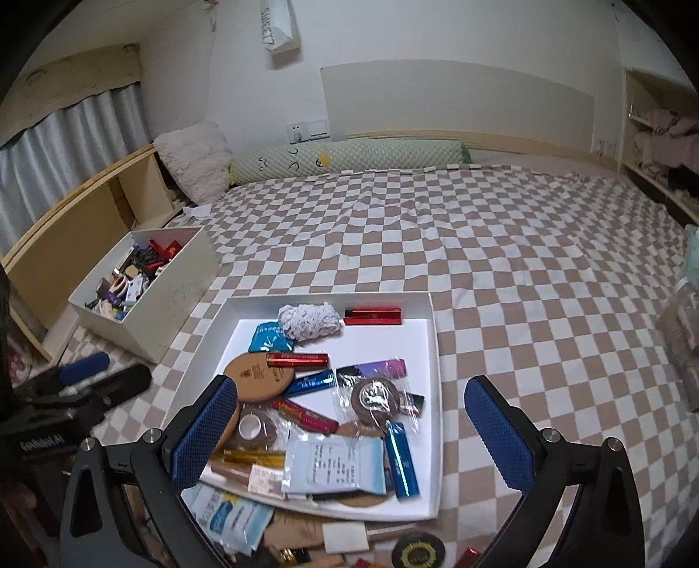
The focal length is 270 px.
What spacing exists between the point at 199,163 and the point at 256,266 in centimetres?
57.8

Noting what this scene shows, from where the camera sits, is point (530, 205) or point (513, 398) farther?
point (530, 205)

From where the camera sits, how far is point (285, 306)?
39.8cm

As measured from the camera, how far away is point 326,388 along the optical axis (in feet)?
1.037

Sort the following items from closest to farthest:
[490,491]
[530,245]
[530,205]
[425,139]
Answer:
[490,491] < [530,245] < [530,205] < [425,139]

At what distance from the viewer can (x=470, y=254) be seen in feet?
1.501

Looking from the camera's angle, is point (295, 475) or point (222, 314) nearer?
point (295, 475)

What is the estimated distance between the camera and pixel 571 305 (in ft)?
1.095

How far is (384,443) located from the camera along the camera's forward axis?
0.802 ft

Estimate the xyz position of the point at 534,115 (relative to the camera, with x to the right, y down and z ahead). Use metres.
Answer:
(0.731, -0.740, 0.696)

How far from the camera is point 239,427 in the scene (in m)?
0.261

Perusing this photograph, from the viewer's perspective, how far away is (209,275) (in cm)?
50.9

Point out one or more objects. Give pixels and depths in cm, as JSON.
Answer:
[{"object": "blue lighter", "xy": [401, 459], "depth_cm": 22.6}, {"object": "bagged tape roll", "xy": [376, 399], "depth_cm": 25.8}, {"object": "cream box", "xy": [174, 302], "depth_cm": 41.4}]

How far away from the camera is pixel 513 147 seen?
2.675 feet

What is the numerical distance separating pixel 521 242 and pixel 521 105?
751mm

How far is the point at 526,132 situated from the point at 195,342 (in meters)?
1.280

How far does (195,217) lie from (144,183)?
1.007 feet

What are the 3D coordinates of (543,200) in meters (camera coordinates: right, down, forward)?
(0.536, -0.281, 0.576)
